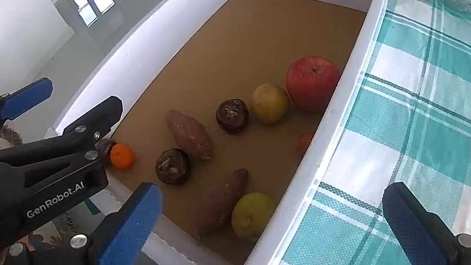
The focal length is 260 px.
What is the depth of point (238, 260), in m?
0.261
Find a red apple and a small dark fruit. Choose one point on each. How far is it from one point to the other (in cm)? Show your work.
Red apple: at (312, 78), depth ≈ 32.0 cm
Small dark fruit: at (173, 164), depth ≈ 31.0 cm
Offset in the image plane ≈ 20.6 cm
Depth offset = 32.0 - 31.0 = 1.0 cm
Total distance = sqrt(offset in the image plane^2 + depth offset^2) = sqrt(20.6^2 + 1.0^2) = 20.6 cm
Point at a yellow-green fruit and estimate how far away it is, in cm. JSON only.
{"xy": [251, 214], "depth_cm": 24.9}
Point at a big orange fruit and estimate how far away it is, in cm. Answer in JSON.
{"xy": [121, 156], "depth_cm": 32.7}
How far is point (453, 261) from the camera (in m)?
0.052
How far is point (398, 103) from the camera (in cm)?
32.7
